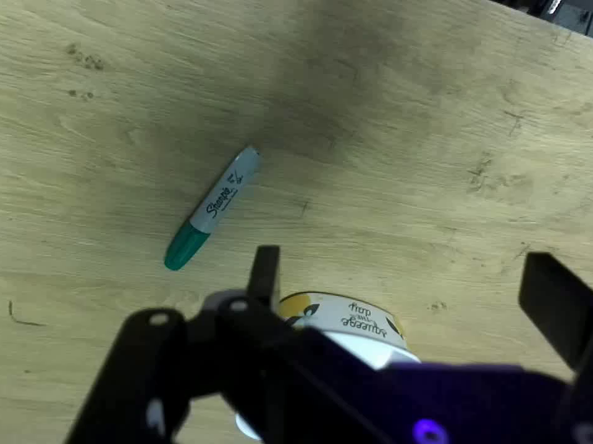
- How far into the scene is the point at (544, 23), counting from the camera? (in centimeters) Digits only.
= 34.5
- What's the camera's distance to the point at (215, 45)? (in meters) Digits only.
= 0.326
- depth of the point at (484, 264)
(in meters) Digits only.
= 0.474
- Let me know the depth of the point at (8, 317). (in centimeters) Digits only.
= 42.3
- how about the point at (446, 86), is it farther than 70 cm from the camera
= no
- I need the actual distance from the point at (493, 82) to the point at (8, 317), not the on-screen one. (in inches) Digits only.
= 18.6
